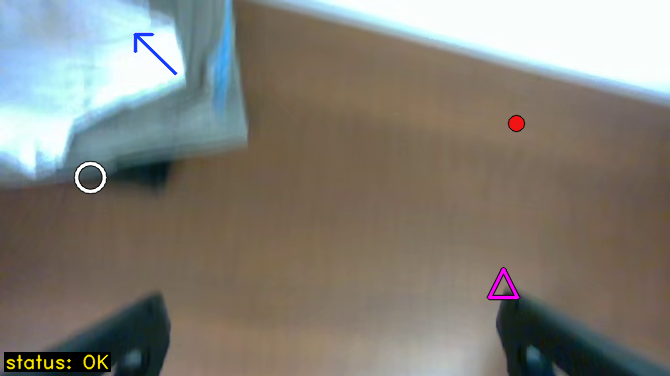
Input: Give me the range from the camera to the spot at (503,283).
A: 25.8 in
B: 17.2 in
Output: B: 17.2 in
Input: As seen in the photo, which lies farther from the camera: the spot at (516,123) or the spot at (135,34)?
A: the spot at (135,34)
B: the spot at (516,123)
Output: B: the spot at (516,123)
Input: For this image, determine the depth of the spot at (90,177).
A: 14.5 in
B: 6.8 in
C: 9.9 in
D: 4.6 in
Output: A: 14.5 in
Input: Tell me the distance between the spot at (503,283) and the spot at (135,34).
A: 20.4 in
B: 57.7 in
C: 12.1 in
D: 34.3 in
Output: A: 20.4 in
